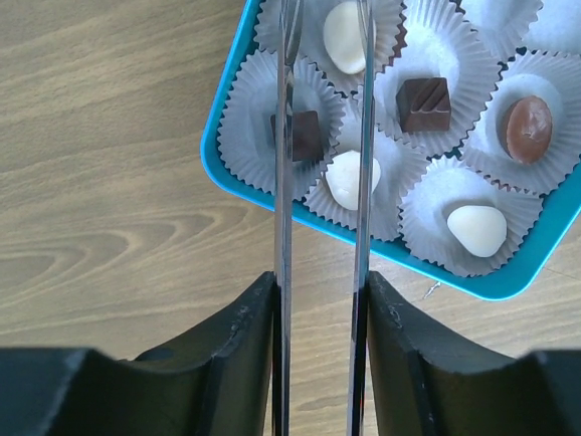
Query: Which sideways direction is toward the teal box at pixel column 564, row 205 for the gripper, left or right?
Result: right
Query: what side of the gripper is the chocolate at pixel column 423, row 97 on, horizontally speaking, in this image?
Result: right
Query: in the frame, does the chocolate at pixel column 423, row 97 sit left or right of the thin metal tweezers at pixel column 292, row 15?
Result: right
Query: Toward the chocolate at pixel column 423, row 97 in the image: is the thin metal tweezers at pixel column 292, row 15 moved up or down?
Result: down
